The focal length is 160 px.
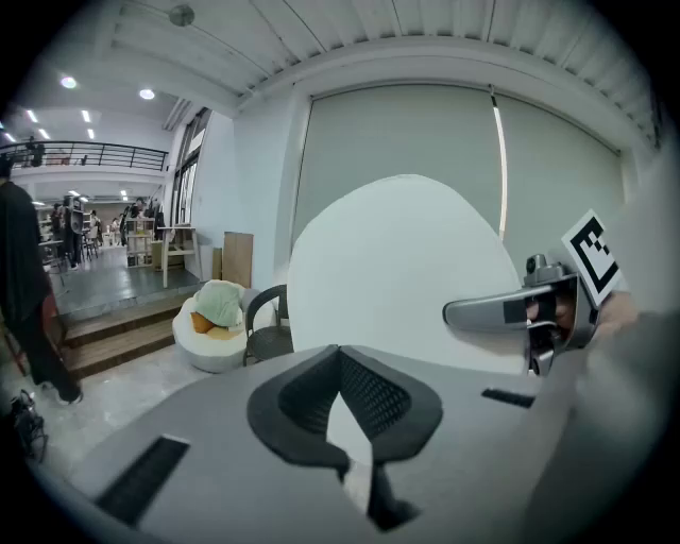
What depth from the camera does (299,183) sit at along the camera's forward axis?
149.2 centimetres

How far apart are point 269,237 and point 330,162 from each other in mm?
921

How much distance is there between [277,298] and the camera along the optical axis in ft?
4.92

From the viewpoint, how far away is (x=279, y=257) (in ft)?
4.93

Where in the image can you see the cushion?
(404, 277)

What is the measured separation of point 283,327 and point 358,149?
5.408ft

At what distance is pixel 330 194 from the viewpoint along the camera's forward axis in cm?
136.3

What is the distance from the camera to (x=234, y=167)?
1605mm

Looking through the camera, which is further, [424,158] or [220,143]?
[220,143]

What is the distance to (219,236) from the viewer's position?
6.081 feet

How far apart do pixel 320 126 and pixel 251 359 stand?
2.14 m

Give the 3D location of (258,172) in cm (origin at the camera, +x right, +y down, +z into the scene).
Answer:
(-84.3, -102.3, 142.1)

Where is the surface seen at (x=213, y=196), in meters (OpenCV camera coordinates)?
(-1.861, -1.098, 1.877)

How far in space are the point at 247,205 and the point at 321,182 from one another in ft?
2.83

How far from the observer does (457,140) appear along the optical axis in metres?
0.92

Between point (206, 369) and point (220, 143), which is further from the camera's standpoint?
point (220, 143)

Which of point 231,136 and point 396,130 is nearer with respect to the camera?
point 396,130

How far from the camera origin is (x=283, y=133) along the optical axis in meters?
1.24
